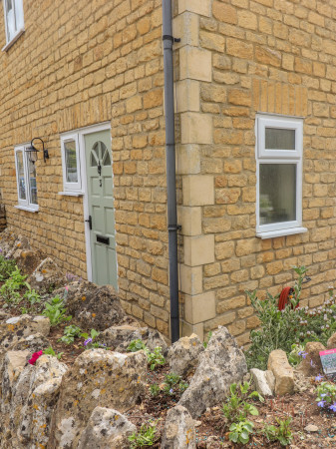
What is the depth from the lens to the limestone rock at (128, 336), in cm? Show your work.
Opposite edges: (97, 338), (166, 342)
Physical size parallel to the image plane ≈ 40.2 cm
Size in the image = √((166 - 97)² + (342 - 338)²) = 69 px
Focal length ≈ 380 px
Distance = focal length × physical size / size in the image = 380 × 40.2 / 69 = 221.4 cm
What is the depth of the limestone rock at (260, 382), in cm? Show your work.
Opposite edges: (262, 370), (262, 396)
Physical size parallel to the image plane ≈ 12.6 cm
Size in the image = 396 - 370 = 26 px
Distance = focal length × physical size / size in the image = 380 × 12.6 / 26 = 184.2 cm
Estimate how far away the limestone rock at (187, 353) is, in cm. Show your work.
Opposite edges: (194, 333), (176, 375)
Physical size parallel to the image plane ≈ 23.3 cm
Size in the image = √((194 - 176)² + (375 - 333)²) = 46 px
Distance = focal length × physical size / size in the image = 380 × 23.3 / 46 = 192.5 cm
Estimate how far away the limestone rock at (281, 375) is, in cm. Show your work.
Opposite edges: (274, 350), (287, 394)
Physical size parallel to the image plane ≈ 22.0 cm
Size in the image = √((287 - 274)² + (394 - 350)²) = 46 px
Distance = focal length × physical size / size in the image = 380 × 22.0 / 46 = 181.7 cm
